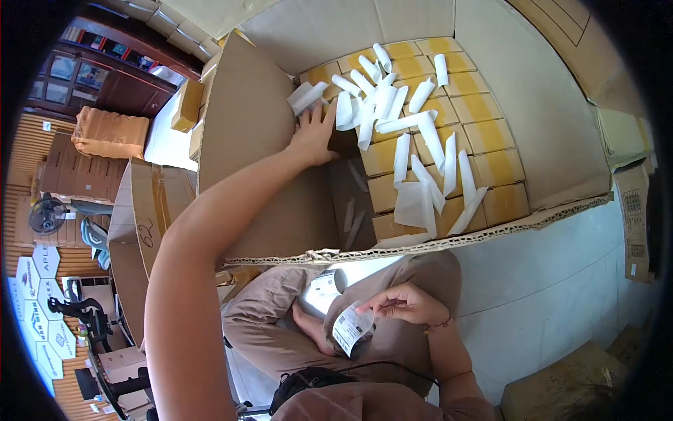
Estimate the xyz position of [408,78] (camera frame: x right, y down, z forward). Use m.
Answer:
(0.155, -0.298, 0.354)

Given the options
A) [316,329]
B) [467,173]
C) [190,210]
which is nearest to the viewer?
[190,210]

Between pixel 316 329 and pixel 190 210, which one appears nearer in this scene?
pixel 190 210

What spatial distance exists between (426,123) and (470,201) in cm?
15.1

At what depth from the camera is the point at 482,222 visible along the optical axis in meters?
0.302

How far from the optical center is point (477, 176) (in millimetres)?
310

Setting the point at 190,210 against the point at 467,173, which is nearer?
the point at 190,210

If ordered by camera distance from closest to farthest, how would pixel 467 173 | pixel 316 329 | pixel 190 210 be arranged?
pixel 190 210, pixel 467 173, pixel 316 329

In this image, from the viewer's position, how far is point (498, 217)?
0.292 metres

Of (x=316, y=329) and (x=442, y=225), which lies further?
(x=316, y=329)

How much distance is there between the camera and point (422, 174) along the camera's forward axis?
1.073ft

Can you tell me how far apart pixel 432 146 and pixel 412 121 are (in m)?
0.059

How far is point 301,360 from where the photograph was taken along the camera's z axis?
491mm

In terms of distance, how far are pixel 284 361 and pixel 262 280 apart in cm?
23.8

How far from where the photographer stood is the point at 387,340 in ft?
1.382

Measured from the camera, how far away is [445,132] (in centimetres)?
32.9

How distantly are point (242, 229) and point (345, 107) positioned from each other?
11.83 inches

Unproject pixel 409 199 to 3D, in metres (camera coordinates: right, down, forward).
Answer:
(0.125, -0.038, 0.338)

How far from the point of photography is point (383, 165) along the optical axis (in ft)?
1.218

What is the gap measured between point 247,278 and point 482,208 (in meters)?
0.587

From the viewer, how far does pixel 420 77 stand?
0.350 metres

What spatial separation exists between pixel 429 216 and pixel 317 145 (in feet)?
0.708

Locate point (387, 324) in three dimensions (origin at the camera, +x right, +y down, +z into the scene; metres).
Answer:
(0.119, 0.226, 0.431)
